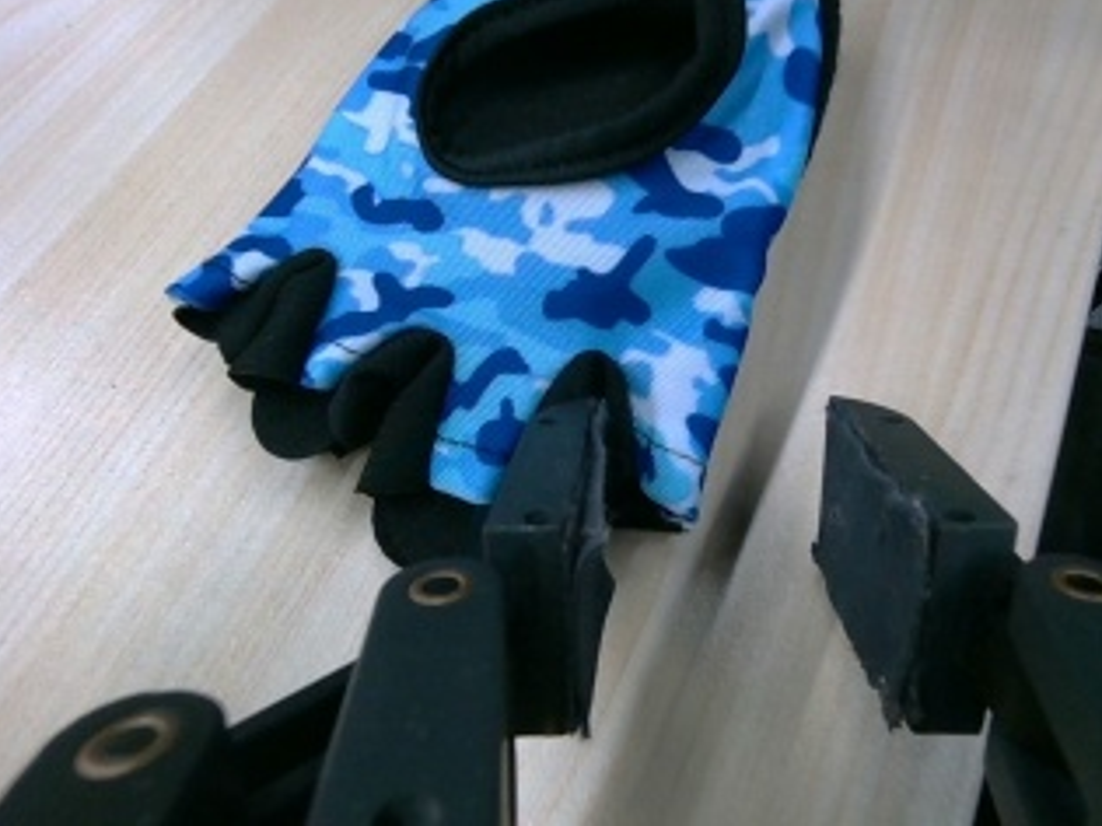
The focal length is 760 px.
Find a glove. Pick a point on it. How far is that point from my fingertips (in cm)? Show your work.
Where the fingertips would meet: at (719, 456), depth ≈ 11.4 cm
Glove: at (498, 260), depth ≈ 12.1 cm
Forward = object depth - fingertip depth = 12.1 - 11.4 = 0.7 cm
Right of the fingertips ≈ -3.4 cm
Down from the fingertips ≈ -3.1 cm
Distance = sqrt(forward^2 + right^2 + down^2) = sqrt(0.7^2 + (-3.4)^2 + (-3.1)^2) = 4.7 cm
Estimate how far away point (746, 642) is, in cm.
11.0
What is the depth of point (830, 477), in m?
0.096
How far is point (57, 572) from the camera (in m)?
0.123
